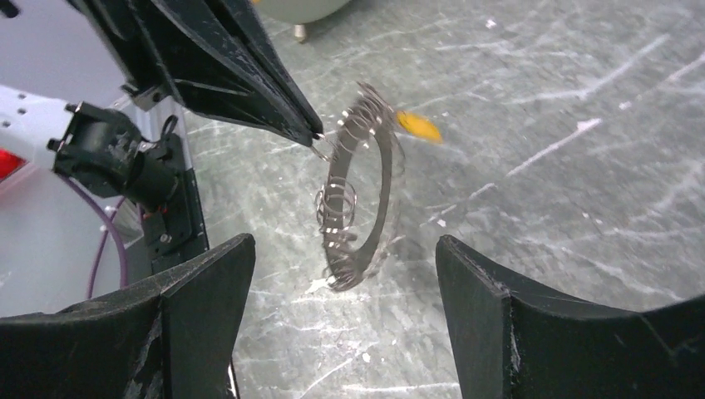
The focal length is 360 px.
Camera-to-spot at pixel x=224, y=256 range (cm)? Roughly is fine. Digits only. 12
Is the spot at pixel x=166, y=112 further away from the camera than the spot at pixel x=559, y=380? yes
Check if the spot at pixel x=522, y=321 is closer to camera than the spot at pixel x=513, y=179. yes
